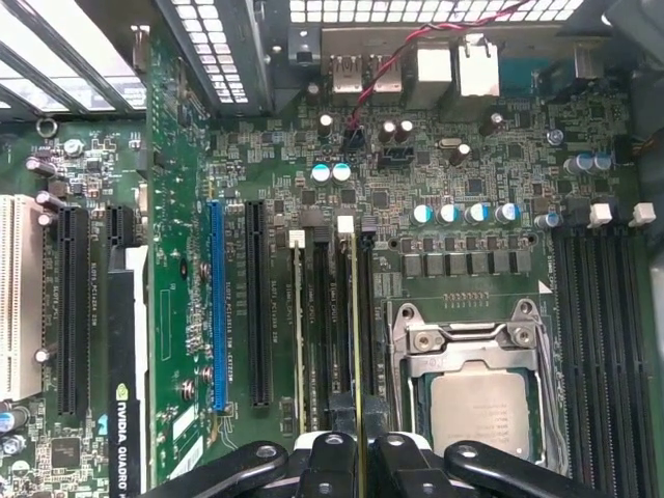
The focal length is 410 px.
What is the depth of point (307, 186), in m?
0.19
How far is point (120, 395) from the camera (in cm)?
11.6
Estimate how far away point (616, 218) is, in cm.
18.4
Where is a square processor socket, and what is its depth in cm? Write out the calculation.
Position in the image: (478, 404)
Opposite edges: (431, 410), (528, 410)
Size in the image = 528 - 431 = 97 px
Real size: about 4.4 cm
Distance from the camera = focal length * real size / size in the image = 410 * 4.4 / 97 = 18.6 cm
